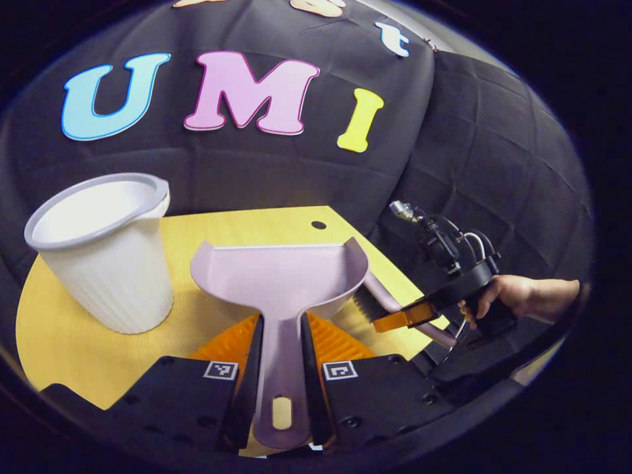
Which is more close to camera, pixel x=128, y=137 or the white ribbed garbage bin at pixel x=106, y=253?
the white ribbed garbage bin at pixel x=106, y=253

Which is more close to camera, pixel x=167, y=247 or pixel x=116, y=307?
pixel x=116, y=307

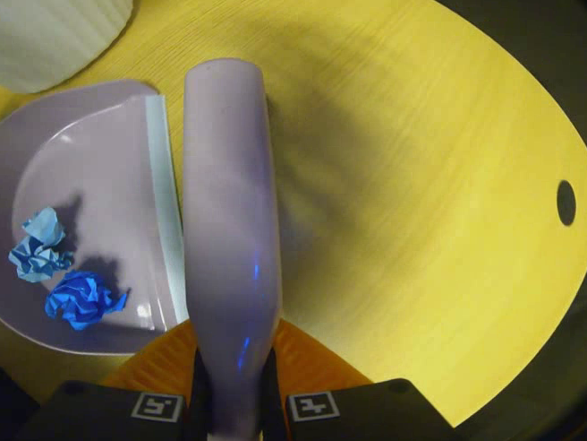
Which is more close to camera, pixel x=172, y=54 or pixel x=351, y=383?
pixel x=351, y=383

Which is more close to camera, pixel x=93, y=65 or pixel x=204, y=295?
pixel x=204, y=295

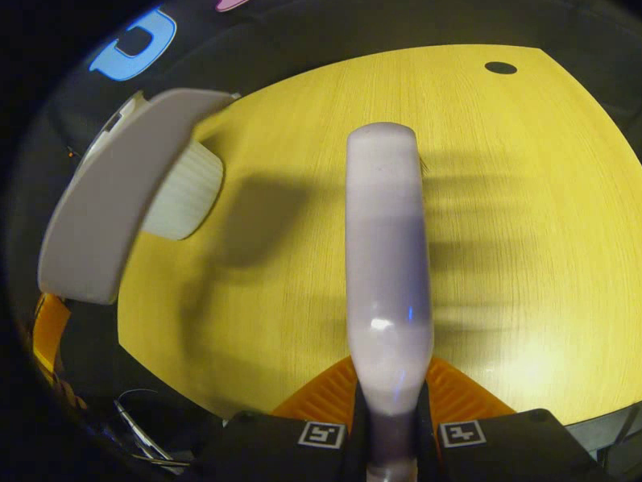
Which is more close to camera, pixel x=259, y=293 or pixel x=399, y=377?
pixel x=399, y=377

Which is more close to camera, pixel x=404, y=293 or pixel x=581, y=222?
pixel x=404, y=293

